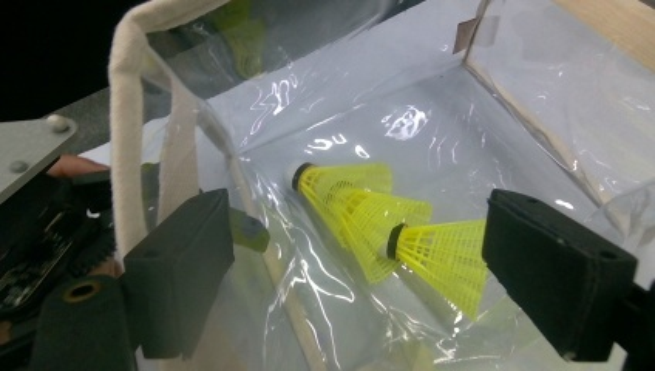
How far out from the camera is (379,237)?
22.0cm

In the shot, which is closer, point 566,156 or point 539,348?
point 539,348

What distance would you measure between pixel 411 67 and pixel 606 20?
203 millimetres

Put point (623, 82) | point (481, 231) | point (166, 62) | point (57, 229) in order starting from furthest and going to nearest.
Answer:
point (623, 82) → point (481, 231) → point (57, 229) → point (166, 62)

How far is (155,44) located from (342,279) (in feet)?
0.610

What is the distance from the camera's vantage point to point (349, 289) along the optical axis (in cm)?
23.6

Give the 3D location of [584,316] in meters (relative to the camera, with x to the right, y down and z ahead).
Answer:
(0.051, 0.026, 0.066)

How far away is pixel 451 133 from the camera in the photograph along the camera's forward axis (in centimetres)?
28.7

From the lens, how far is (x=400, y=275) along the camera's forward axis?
238mm

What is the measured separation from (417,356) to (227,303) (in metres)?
0.136

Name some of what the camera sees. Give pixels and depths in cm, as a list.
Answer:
- shuttlecocks [386,224]: 22.0 cm

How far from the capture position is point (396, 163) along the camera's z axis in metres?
0.280

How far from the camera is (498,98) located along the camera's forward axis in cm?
29.8

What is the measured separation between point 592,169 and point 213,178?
1.000 ft

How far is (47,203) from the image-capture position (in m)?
0.141

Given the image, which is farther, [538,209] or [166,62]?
[166,62]

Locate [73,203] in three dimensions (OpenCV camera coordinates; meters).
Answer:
(-0.121, 0.009, 0.158)

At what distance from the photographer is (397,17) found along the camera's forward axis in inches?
14.10
